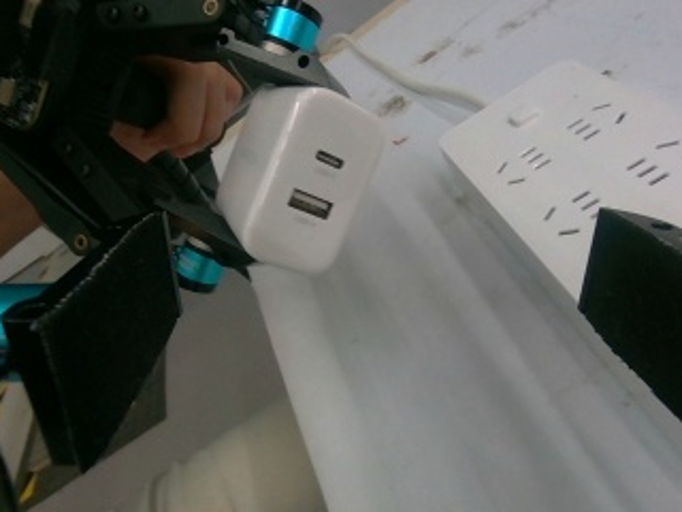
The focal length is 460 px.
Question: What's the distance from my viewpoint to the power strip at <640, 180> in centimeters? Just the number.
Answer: 18.5

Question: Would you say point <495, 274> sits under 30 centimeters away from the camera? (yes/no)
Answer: Yes

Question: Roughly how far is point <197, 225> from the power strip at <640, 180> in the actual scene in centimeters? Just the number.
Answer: 17.1

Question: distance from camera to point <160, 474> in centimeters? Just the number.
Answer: 42.0

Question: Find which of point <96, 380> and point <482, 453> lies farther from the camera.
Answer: point <482, 453>

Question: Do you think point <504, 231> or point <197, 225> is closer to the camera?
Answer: point <197, 225>

